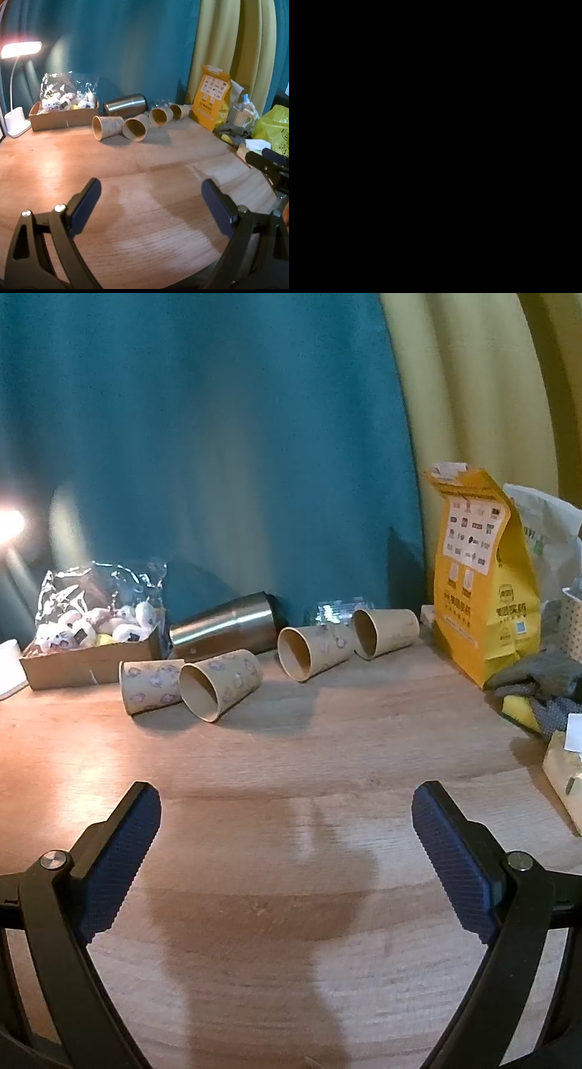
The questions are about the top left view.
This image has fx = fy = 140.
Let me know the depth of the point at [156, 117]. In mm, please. 510
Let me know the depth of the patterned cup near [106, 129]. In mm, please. 356
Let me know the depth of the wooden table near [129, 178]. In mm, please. 290
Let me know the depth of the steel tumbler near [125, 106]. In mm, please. 472
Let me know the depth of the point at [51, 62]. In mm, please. 333
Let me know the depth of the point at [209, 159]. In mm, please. 373
